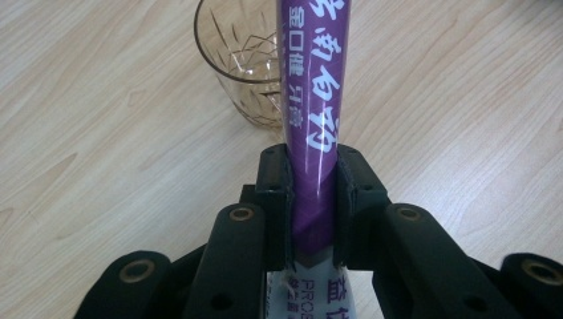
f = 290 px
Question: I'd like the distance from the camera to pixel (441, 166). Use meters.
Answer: 0.242 m

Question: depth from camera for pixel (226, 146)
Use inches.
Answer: 10.1 in

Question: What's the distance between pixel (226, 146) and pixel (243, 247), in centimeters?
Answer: 20.0 cm

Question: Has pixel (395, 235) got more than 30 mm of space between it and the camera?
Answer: Yes

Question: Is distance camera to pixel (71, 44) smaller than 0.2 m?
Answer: No

